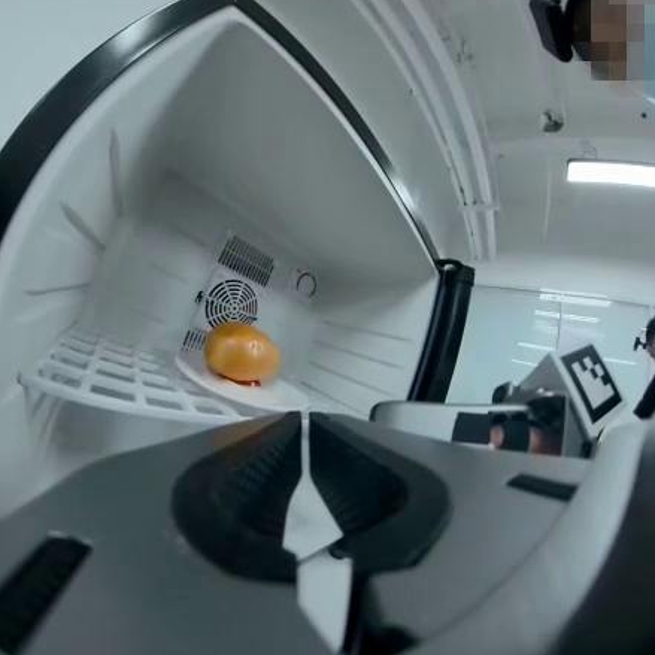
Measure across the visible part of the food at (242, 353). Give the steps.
Actual size ≈ 8.1 cm
Edge pixels: (206, 341), (278, 365)
Size in the image = √((278 - 206)² + (365 - 341)²) = 76 px
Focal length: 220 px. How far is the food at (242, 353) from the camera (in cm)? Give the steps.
Depth = focal length × actual size / size in the image = 220 × 8.1 / 76 = 23.4 cm
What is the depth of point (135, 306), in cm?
23.3
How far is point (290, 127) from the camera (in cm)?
15.7
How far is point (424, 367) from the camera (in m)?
0.287
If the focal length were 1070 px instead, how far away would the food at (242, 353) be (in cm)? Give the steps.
Depth = focal length × actual size / size in the image = 1070 × 8.1 / 76 = 114.0 cm
